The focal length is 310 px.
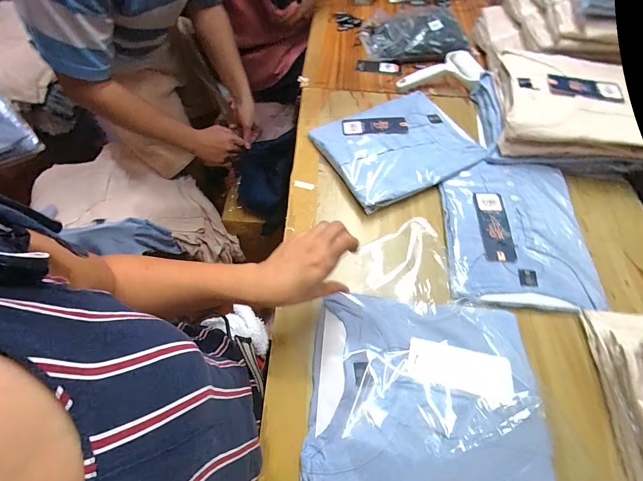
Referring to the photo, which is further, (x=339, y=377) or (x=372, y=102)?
(x=372, y=102)

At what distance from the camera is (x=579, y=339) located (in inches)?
16.26

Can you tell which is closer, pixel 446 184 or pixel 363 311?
pixel 363 311

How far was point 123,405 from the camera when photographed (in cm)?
17.2

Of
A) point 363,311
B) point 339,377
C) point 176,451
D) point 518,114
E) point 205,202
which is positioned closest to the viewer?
point 176,451

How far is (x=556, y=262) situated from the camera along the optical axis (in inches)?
18.08

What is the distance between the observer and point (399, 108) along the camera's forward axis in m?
0.602

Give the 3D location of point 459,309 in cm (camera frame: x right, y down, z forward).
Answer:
(18.9, 9.4, 42.4)

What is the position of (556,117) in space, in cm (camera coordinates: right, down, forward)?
(37.6, -19.8, 49.6)

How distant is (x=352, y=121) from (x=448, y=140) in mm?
181

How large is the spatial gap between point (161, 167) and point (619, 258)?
44.67 inches

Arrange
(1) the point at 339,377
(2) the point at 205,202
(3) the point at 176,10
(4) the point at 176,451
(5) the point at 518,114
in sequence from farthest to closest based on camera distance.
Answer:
1. (2) the point at 205,202
2. (3) the point at 176,10
3. (5) the point at 518,114
4. (1) the point at 339,377
5. (4) the point at 176,451

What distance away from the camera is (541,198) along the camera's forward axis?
0.503 metres

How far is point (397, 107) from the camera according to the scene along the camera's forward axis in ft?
1.986

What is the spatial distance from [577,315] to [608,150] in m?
0.283

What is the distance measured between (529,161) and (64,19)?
2.654ft

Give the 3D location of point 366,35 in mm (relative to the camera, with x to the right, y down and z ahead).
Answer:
(112, -506, 761)

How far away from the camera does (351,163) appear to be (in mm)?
532

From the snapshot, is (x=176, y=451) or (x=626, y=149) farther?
(x=626, y=149)

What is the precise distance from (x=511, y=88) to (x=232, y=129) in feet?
2.207

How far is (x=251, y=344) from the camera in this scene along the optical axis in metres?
0.478

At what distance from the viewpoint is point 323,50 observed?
31.06 inches

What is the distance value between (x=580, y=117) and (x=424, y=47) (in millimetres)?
385
